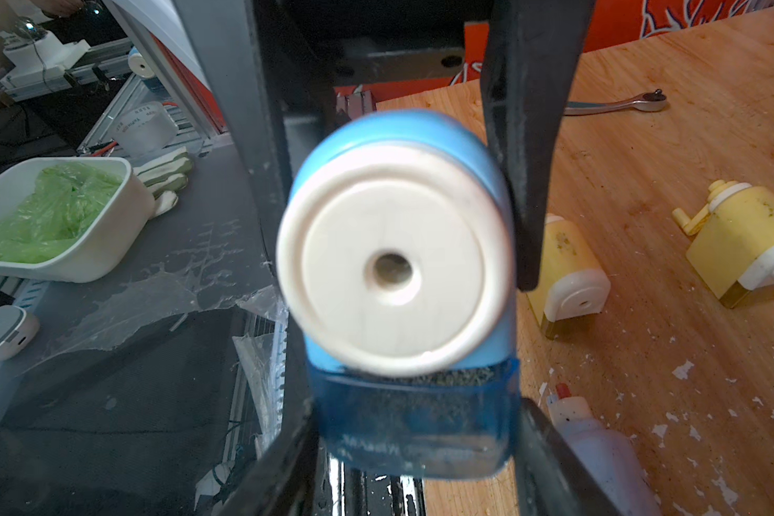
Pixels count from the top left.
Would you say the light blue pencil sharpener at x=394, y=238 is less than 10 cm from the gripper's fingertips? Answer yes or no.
yes
